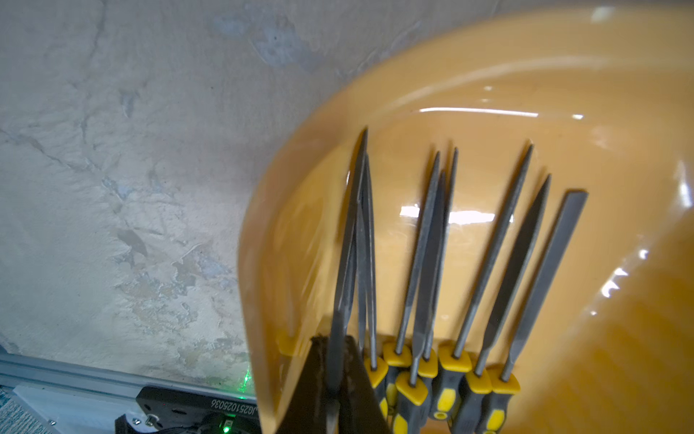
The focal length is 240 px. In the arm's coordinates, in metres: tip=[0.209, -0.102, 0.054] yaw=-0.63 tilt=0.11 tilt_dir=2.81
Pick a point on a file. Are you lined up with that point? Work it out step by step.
File: at (352, 232)
Where the gripper would land: (345, 283)
Offset right in the picture ≈ 0.002 m
Offset up in the picture ≈ 0.029 m
Picture right, in the arm's axes = (cos(yaw), sin(yaw)) = (cos(-0.63), sin(-0.63)) = (0.808, -0.589)
Picture up, in the arm's axes = (-sin(yaw), cos(yaw)) = (0.589, 0.808)
Move = offset right × picture right + offset up × picture up = 0.002 × (0.808, -0.589) + 0.029 × (0.589, 0.808) = (0.019, 0.022) m
New position = tip + move = (0.209, -0.102) + (0.019, 0.022) = (0.228, -0.080) m
Length of the move = √(0.019² + 0.022²) = 0.029 m
Lined up (within 0.02 m)? 0.029 ≥ 0.02, so no
